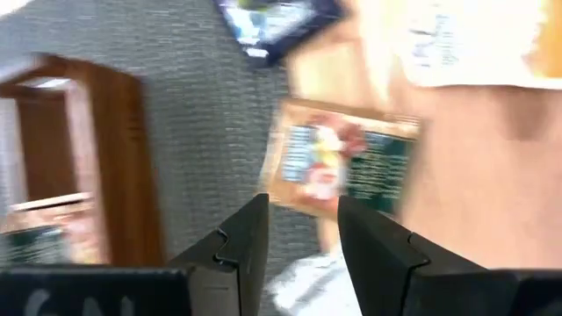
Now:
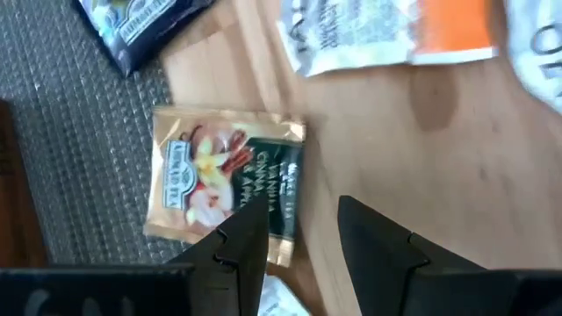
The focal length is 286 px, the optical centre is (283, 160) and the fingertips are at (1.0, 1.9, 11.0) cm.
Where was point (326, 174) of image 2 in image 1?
[430, 166]
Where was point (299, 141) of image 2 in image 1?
[410, 138]
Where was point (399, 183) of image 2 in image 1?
[493, 180]
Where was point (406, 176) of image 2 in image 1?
[499, 174]
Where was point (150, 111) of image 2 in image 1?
[278, 99]
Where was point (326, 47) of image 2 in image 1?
[444, 65]
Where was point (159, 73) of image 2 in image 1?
[288, 70]
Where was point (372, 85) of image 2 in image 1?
[478, 99]
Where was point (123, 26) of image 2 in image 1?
[261, 29]
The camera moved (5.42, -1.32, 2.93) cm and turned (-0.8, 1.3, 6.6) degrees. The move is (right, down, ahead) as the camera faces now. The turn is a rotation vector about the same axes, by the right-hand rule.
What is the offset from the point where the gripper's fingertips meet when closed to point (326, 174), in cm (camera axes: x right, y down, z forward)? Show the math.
In image 1: (430, 166)
Lens distortion: small
Without the rotation = (430, 166) rotated by (0.8, -1.3, -6.6) degrees = (421, 146)
Parallax in x = 421 - 326 = 95 px
Pixels from centre = 421 - 283 = 138 px
Depth = (focal length × move right - pixels from centre × move ahead) / parallax = (286 × 5.42 - 138 × 2.93) / 95 = (1550.12 - 404.34) / 95 = 1145.78 / 95 = 12.1 cm
Right of the camera = (x - centre x) × depth / focal length = (326 - 283) × 12.1 / 286 = 1.8 cm
Down from the camera = (y - centre y) × depth / focal length = (174 - 160) × 12.1 / 286 = 0.6 cm
From the fingertips = (right, down, depth) - fingertips = (1.8, 0.6, 12.1) - (1.0, 1.9, 11.0) = (0.8, -1.3, 1.1) cm
Between the fingers? no
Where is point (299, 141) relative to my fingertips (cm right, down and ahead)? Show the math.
In image 1: (410, 138)
Lens distortion: small
Without the rotation = (410, 138) rotated by (0.8, -1.3, -6.6) degrees = (399, 120)
Parallax in x = 399 - 299 = 100 px
Pixels from centre = 399 - 283 = 116 px
Depth = (focal length × move right - pixels from centre × move ahead) / parallax = (286 × 5.42 - 116 × 2.93) / 100 = (1550.12 - 339.88) / 100 = 1210.24 / 100 = 12.1 cm
Right of the camera = (x - centre x) × depth / focal length = (299 - 283) × 12.1 / 286 = 0.7 cm
Down from the camera = (y - centre y) × depth / focal length = (141 - 160) × 12.1 / 286 = -0.8 cm
From the fingertips = (right, down, depth) - fingertips = (0.7, -0.8, 12.1) - (1.0, 1.9, 11.0) = (-0.3, -2.7, 1.1) cm
Between the fingers? no
